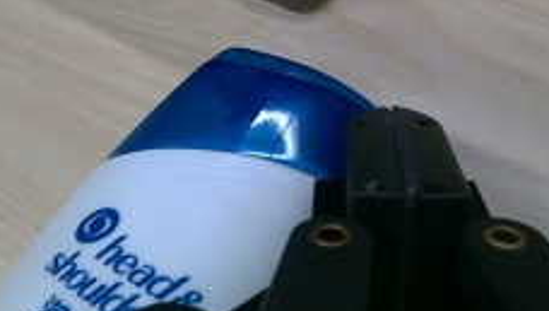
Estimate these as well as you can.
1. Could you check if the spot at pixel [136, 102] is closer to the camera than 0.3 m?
yes
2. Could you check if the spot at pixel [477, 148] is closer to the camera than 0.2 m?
yes
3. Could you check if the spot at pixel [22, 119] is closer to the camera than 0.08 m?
no
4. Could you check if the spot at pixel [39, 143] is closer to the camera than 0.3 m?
yes
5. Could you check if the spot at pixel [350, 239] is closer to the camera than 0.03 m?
no
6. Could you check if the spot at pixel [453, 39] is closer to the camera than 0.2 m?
yes
